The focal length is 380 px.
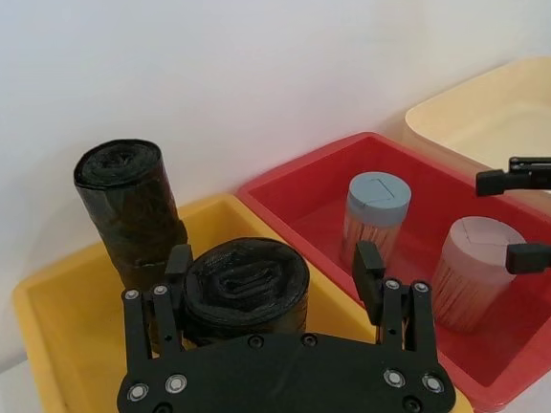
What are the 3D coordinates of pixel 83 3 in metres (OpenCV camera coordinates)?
(-0.106, -0.112, 0.204)

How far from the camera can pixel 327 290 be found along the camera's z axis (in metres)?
0.25

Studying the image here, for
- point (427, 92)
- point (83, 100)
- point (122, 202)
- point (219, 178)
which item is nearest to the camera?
point (122, 202)

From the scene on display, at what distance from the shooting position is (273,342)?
11.1 centimetres

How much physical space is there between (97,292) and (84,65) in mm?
169

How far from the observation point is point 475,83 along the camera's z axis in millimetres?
517

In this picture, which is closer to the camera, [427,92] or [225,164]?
[225,164]

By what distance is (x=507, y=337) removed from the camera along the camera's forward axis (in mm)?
300

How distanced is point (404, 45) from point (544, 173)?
0.23 m

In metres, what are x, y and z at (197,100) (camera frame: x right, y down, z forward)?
(-0.058, -0.078, 0.278)

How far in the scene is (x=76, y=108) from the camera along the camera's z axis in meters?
0.23

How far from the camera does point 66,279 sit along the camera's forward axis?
0.27 meters

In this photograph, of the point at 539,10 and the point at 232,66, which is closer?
the point at 232,66

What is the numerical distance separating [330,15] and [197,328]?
0.29 metres

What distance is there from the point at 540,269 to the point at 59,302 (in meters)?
0.31

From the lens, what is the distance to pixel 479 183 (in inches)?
10.25

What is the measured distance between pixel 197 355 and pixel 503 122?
2.055 feet

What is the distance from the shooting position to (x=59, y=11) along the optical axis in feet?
0.65

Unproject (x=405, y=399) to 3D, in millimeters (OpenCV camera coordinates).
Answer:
(34, 50, 97)

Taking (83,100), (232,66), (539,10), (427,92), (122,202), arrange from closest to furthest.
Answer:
1. (122,202)
2. (83,100)
3. (232,66)
4. (427,92)
5. (539,10)

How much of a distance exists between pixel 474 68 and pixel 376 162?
0.24 meters

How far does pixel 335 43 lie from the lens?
0.34 metres

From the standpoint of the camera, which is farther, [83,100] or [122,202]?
[83,100]
